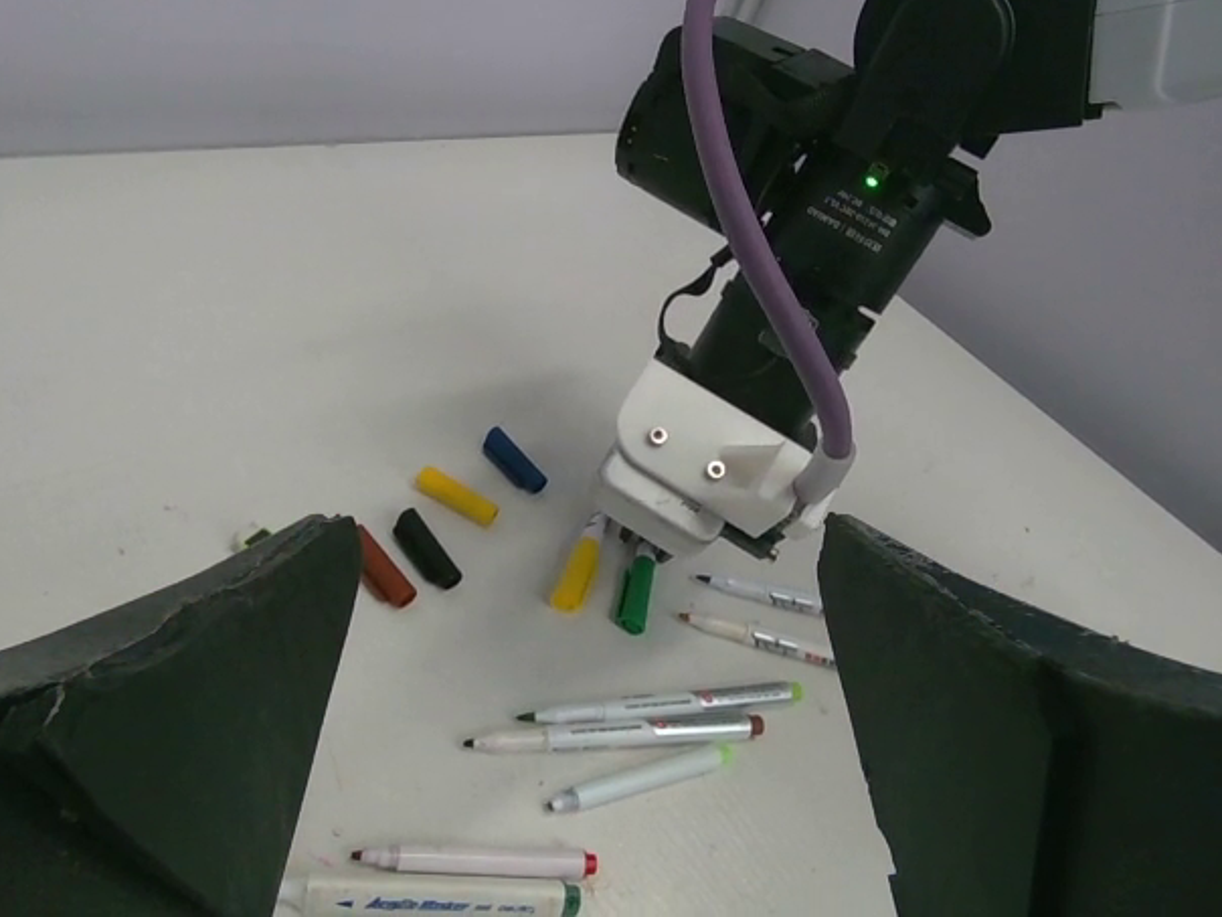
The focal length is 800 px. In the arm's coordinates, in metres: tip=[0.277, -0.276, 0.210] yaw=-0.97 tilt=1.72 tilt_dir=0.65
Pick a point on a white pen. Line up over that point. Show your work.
White pen: pixel (701, 729)
Where the gripper would land: (418, 880)
Gap right in the picture ≈ 0.108 m
Gap up in the picture ≈ 0.071 m
Picture right, in the arm's axes = (cos(yaw), sin(yaw)) = (cos(-0.97), sin(-0.97)) = (0.565, -0.825)
Picture up, in the arm's axes = (-sin(yaw), cos(yaw)) = (0.825, 0.565)
Move = gap right × picture right + gap up × picture up = 0.108 × (0.565, -0.825) + 0.071 × (0.825, 0.565) = (0.120, -0.049) m
Target = tip + move = (0.277, -0.276) + (0.120, -0.049) = (0.397, -0.325) m
Length of the move = √(0.120² + (-0.049)²) = 0.130 m
Lined up before the move (within 0.02 m)? 0.130 ≥ 0.02, so no
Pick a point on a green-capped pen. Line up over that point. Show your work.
Green-capped pen: pixel (638, 581)
Where the gripper would land: (418, 880)
Gap right in the picture ≈ 0.080 m
Gap up in the picture ≈ 0.139 m
Picture right, in the arm's axes = (cos(yaw), sin(yaw)) = (cos(-0.97), sin(-0.97)) = (0.565, -0.825)
Picture up, in the arm's axes = (-sin(yaw), cos(yaw)) = (0.825, 0.565)
Move = gap right × picture right + gap up × picture up = 0.080 × (0.565, -0.825) + 0.139 × (0.825, 0.565) = (0.160, 0.013) m
Target = tip + move = (0.277, -0.276) + (0.160, 0.013) = (0.437, -0.263) m
Length of the move = √(0.160² + 0.013²) = 0.161 m
Lined up before the move (within 0.02 m)? 0.161 ≥ 0.02, so no
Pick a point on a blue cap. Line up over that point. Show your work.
Blue cap: pixel (504, 452)
Where the gripper would land: (418, 880)
Gap right in the picture ≈ 0.009 m
Gap up in the picture ≈ 0.206 m
Picture right, in the arm's axes = (cos(yaw), sin(yaw)) = (cos(-0.97), sin(-0.97)) = (0.565, -0.825)
Picture up, in the arm's axes = (-sin(yaw), cos(yaw)) = (0.825, 0.565)
Move = gap right × picture right + gap up × picture up = 0.009 × (0.565, -0.825) + 0.206 × (0.825, 0.565) = (0.175, 0.109) m
Target = tip + move = (0.277, -0.276) + (0.175, 0.109) = (0.452, -0.167) m
Length of the move = √(0.175² + 0.109²) = 0.206 m
Lined up before the move (within 0.02 m)? 0.206 ≥ 0.02, so no
